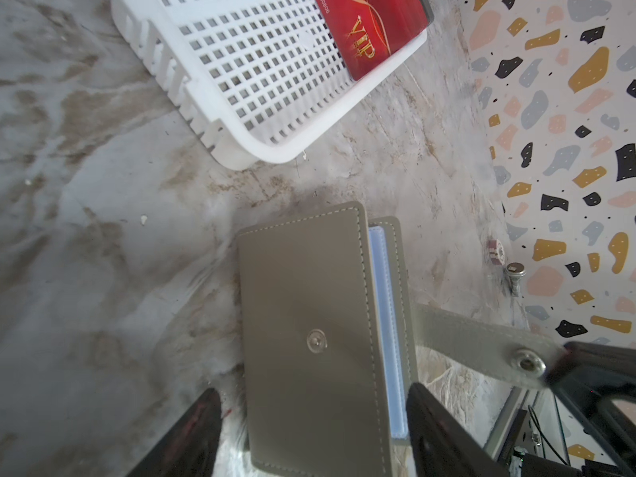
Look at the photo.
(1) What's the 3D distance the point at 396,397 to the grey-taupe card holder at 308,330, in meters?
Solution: About 0.053 meters.
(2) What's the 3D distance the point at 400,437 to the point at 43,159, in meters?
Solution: About 0.175 meters.
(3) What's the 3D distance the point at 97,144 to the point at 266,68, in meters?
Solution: About 0.108 meters.
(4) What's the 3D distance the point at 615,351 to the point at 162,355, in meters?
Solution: About 0.162 meters.
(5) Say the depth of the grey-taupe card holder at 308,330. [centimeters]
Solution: Looks like 10.6 centimeters.
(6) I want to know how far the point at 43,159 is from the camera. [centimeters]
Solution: I'd estimate 9.4 centimeters.
